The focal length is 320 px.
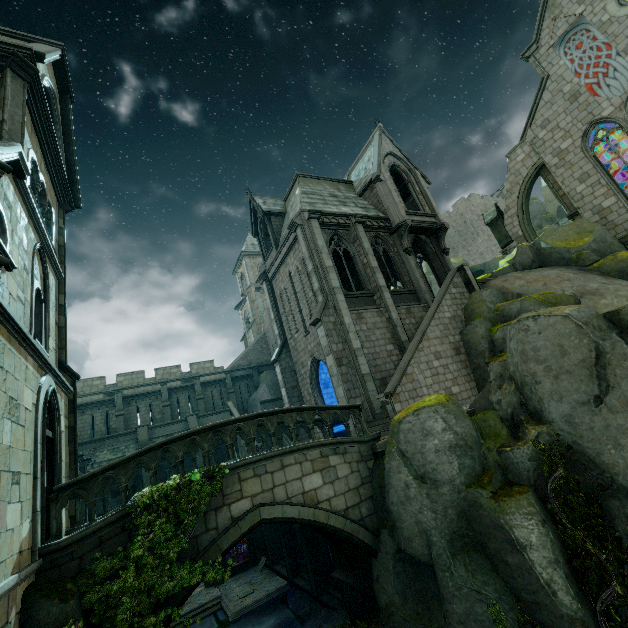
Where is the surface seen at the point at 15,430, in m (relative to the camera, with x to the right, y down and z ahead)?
(-5.87, 2.29, 6.27)

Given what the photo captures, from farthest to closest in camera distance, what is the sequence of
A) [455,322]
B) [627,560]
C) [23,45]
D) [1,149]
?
[455,322] > [23,45] > [627,560] > [1,149]

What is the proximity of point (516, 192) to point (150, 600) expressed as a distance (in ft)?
93.4

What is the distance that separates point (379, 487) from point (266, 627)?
35.6 feet

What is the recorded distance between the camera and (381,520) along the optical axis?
9.89 meters

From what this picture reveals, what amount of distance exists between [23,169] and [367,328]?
14380 millimetres

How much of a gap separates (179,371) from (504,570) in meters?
28.0

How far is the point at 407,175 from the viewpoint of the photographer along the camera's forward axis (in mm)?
24303

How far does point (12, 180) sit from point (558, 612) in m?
15.9

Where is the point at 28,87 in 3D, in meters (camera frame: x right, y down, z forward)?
(-8.84, -7.02, 9.80)

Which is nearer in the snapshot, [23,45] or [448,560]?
[448,560]

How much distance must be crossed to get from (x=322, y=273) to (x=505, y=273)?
11.2m

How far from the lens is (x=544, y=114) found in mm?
21258

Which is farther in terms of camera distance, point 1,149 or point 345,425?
point 345,425

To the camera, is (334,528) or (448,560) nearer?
(448,560)

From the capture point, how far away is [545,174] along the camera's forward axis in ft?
71.2

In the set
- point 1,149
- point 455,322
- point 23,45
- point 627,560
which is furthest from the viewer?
point 455,322

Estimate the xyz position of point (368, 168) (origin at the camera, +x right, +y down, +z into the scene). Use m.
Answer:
(4.11, -11.00, 24.11)

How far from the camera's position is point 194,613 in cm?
1782

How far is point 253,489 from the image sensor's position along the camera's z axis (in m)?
8.99

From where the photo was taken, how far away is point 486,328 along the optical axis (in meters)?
15.4

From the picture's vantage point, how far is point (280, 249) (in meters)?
21.6

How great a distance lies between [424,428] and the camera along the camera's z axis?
30.7 ft
